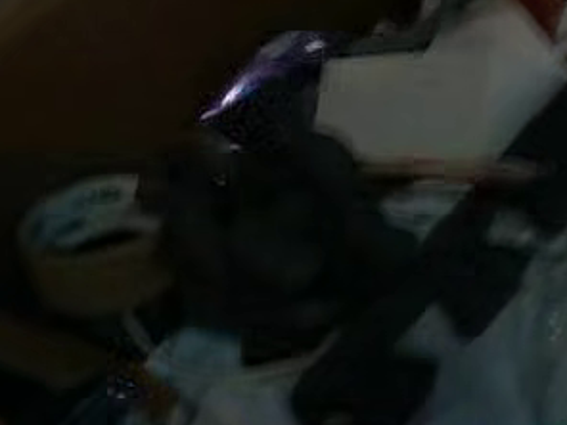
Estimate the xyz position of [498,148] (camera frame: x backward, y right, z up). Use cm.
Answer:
(-31.3, 8.7, 2.6)

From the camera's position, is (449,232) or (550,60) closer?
(449,232)

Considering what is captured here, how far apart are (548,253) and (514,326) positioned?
0.112 feet

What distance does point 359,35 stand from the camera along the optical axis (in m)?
0.538

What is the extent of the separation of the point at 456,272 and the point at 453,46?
0.119 meters

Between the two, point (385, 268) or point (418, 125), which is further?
point (418, 125)

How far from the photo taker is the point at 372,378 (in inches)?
9.12

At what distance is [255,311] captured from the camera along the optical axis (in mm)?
285

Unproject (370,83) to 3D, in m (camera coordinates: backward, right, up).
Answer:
(-0.362, 0.040, 0.059)

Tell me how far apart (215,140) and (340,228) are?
18.1cm

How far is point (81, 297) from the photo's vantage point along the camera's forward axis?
1.165ft

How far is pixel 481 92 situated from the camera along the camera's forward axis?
1.042 ft

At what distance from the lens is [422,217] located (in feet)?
0.952

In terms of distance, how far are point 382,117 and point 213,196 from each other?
100 millimetres

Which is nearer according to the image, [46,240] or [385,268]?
[385,268]

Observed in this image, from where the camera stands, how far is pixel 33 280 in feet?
1.203

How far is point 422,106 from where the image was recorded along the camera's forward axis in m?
0.338

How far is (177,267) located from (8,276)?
10.5 centimetres

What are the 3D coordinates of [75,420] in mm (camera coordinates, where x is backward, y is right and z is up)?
(-88, -24, -24)

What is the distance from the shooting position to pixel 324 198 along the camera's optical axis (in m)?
0.259

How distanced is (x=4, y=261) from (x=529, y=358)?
25.0cm
